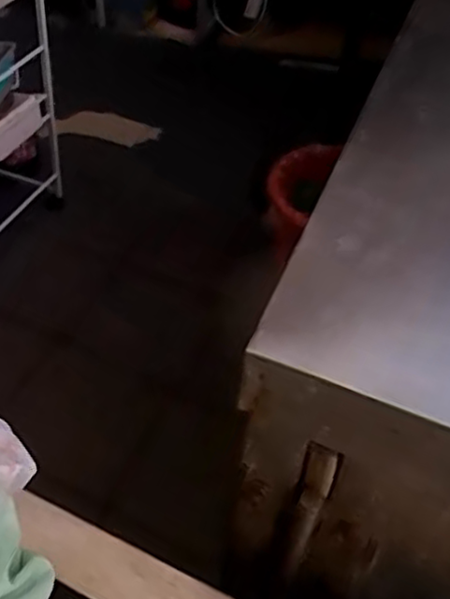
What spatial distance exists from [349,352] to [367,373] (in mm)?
13

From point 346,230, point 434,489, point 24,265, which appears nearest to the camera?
point 434,489

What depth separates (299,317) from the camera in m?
0.360

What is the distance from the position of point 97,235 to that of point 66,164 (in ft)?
1.113

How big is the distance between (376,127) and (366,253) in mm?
150

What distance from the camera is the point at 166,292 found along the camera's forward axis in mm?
1717

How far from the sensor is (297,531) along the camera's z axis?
1.420 feet

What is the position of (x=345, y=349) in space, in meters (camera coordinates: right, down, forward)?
(0.057, 0.023, 0.353)

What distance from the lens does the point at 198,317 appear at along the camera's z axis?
1663 mm

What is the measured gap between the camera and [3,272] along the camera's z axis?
182.0 centimetres

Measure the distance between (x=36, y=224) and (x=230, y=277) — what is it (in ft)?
1.975

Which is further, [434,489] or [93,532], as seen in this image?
[93,532]

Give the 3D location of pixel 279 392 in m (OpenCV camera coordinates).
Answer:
(0.025, 0.045, 0.358)

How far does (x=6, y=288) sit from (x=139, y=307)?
40.2 centimetres

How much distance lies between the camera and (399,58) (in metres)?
0.591

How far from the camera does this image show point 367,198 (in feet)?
1.494

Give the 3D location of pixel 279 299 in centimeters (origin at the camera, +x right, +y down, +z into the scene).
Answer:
(2.6, -0.2, 36.4)

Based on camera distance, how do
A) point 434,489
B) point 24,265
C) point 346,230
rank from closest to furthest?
point 434,489
point 346,230
point 24,265

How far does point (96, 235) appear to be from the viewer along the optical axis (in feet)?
6.015

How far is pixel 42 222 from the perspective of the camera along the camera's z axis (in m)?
1.850

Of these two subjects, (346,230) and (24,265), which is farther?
(24,265)

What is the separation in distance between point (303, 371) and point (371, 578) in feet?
0.552
